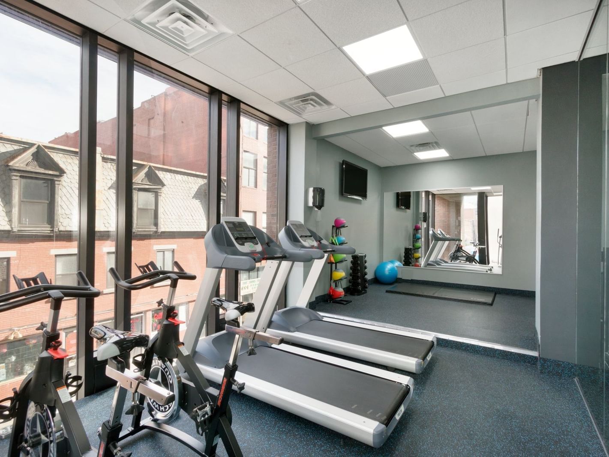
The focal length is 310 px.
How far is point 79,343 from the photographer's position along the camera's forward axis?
251 centimetres

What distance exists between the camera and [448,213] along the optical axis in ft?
21.7

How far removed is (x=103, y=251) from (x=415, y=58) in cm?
331

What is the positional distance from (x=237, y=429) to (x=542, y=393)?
2.43 meters

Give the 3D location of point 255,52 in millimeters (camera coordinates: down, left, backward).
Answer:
(-1624, 456, -2891)

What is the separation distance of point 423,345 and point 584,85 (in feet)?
9.00

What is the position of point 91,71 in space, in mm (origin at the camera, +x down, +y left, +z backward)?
(-1276, 1739, -2545)

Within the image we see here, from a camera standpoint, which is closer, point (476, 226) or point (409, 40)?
point (409, 40)

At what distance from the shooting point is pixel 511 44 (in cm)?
269

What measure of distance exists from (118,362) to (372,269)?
19.7 ft

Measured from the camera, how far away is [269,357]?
2770 mm

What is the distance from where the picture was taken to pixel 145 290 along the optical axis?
3.02m

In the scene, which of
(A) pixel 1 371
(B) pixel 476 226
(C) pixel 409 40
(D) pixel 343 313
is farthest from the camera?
(B) pixel 476 226

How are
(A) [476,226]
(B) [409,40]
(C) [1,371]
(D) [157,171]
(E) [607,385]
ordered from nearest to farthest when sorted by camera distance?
1. (E) [607,385]
2. (C) [1,371]
3. (B) [409,40]
4. (D) [157,171]
5. (A) [476,226]

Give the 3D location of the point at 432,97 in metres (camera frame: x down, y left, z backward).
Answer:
(-1.59, -1.56, -3.80)

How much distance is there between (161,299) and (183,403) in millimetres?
649

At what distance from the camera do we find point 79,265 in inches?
99.2

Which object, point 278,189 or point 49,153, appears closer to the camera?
point 49,153

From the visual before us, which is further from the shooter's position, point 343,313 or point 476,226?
point 476,226

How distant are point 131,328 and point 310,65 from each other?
119 inches

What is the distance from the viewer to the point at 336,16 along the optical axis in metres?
2.39

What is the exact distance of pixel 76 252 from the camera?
2.53m

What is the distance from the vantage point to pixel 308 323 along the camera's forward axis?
150 inches
